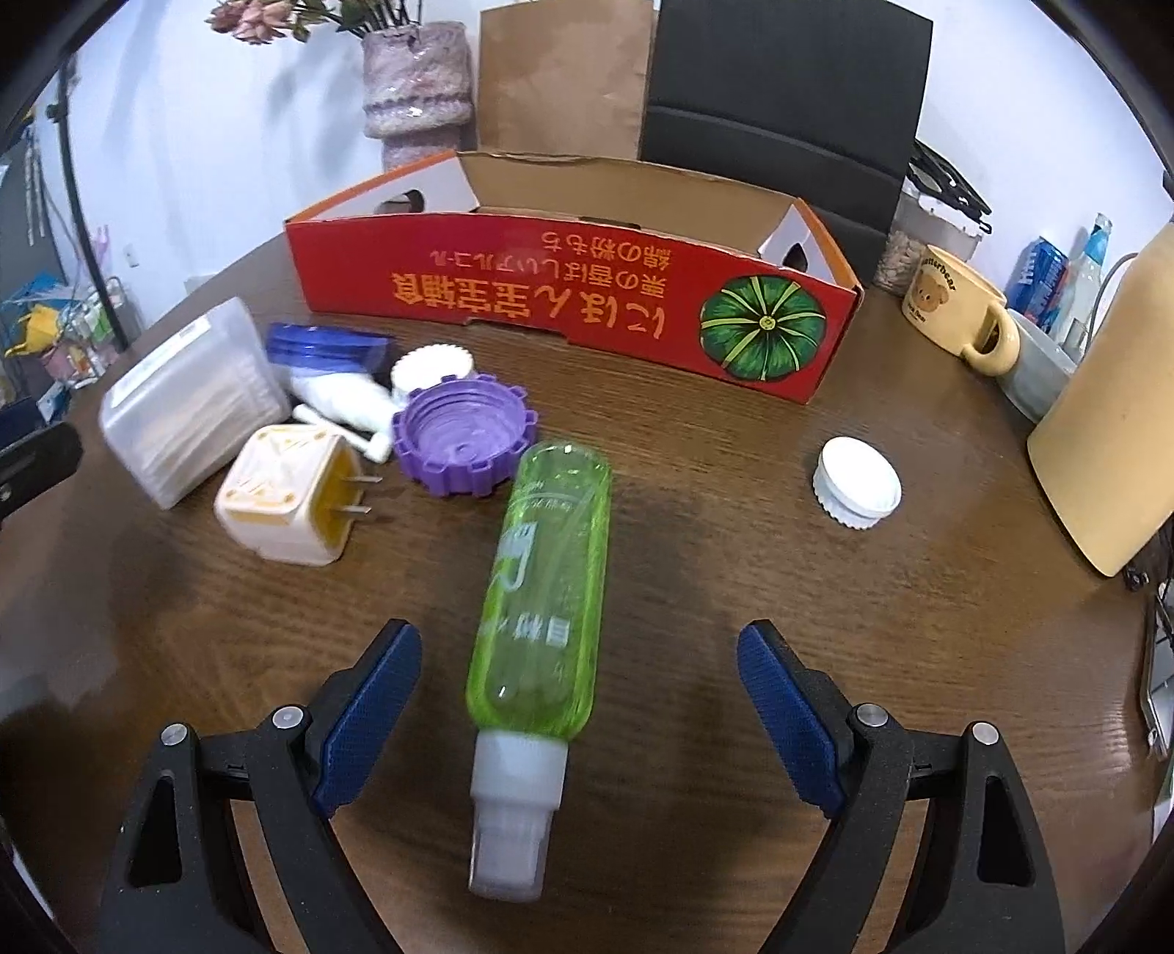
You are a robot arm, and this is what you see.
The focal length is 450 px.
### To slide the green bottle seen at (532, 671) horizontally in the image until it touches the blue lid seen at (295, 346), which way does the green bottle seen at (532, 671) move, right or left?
Left

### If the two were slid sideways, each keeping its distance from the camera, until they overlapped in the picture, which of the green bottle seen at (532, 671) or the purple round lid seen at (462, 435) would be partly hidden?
The purple round lid

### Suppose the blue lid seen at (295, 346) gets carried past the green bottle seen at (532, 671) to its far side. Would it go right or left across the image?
Right

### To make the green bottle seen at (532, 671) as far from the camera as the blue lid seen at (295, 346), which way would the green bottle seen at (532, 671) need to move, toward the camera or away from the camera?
Away from the camera

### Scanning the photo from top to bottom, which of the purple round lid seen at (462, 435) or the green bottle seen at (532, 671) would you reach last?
The green bottle

